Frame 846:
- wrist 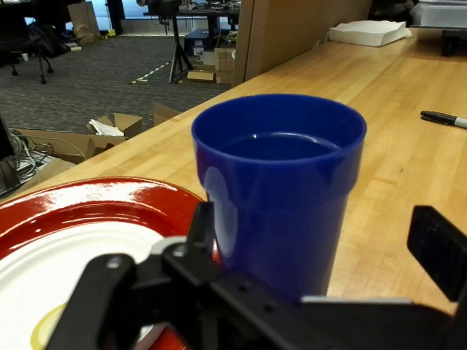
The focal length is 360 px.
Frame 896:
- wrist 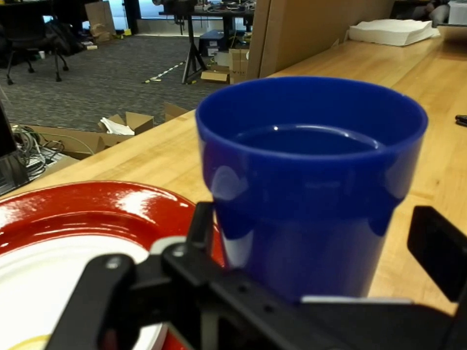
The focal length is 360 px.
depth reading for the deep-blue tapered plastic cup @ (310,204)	12 cm.
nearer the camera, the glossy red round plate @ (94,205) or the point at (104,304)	The point at (104,304).
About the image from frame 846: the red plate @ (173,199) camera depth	35 cm.
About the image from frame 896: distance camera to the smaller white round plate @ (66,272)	25 cm.
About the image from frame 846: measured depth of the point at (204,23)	494 cm.
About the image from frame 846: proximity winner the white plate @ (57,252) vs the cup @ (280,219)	The cup.
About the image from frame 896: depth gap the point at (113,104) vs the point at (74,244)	322 cm.
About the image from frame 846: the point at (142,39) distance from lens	638 cm.
